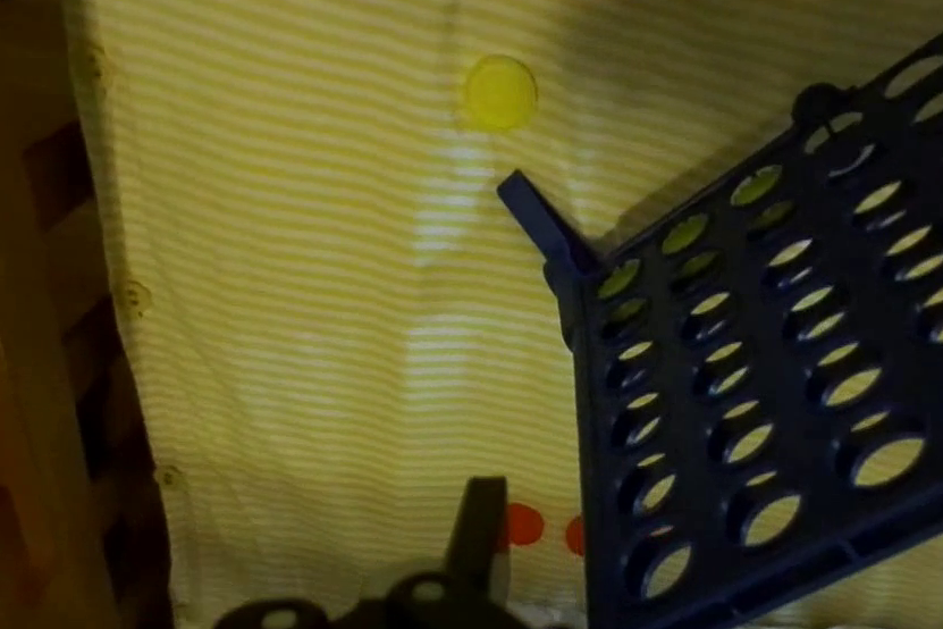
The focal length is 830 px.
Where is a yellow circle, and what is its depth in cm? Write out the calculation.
Location: (498, 80)
Opposite edges: (500, 56), (500, 130)
Span in the image = 130 - 56 = 74 px
Real span ≈ 3.1 cm
Distance from the camera = focal length × real span / span in the image = 830 × 3.1 / 74 = 34.8 cm
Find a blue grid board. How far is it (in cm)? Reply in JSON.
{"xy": [886, 238], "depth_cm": 25.8}
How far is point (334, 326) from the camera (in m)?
0.43
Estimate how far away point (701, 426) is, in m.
0.26
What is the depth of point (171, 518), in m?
0.52
